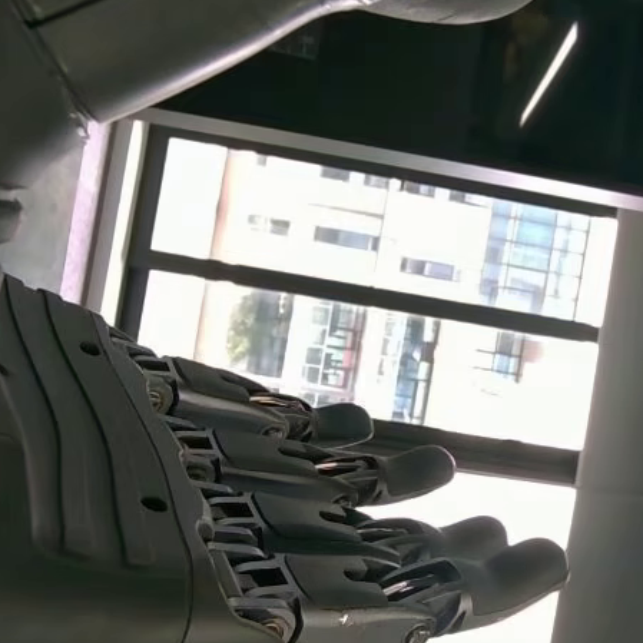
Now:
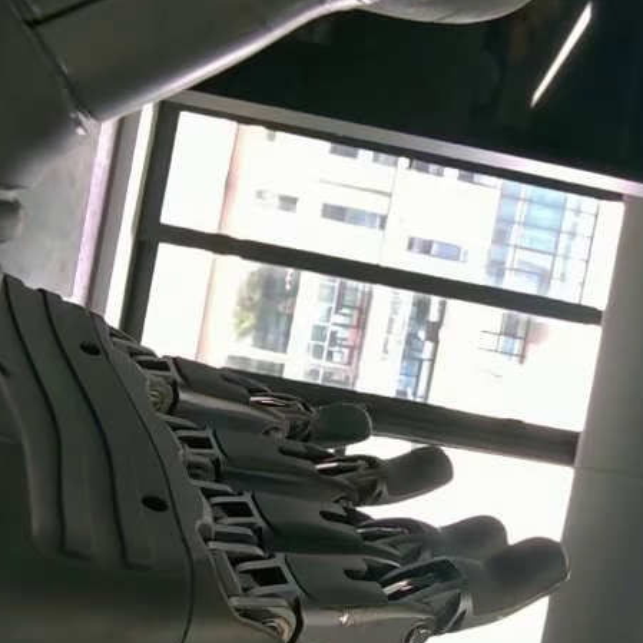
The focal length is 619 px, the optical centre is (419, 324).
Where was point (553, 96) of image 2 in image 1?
[544, 113]
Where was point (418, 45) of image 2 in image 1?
[407, 61]
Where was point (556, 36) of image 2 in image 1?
[544, 55]
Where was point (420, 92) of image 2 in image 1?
[410, 109]
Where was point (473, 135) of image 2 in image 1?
[467, 152]
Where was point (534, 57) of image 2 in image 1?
[524, 76]
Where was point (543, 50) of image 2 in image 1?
[532, 69]
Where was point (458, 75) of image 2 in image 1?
[450, 91]
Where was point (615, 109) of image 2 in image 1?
[613, 122]
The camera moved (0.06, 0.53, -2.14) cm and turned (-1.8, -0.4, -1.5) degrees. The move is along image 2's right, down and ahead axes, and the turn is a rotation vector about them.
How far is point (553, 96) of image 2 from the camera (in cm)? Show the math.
Match in image 1: (544, 113)
Lens distortion: small
Corrected for the turn = (544, 113) rotated by (1.8, 0.4, 1.5) degrees = (556, 94)
Shift in x = 556 - 553 = 3 px, too small to triangulate
Depth: about 41.5 cm
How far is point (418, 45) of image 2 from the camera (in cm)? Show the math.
Match in image 1: (407, 61)
Lens distortion: small
Corrected for the turn = (407, 61) rotated by (1.8, 0.4, 1.5) degrees = (418, 38)
Shift in y = 38 - 45 = -7 px, too small to triangulate
Depth: about 40.5 cm
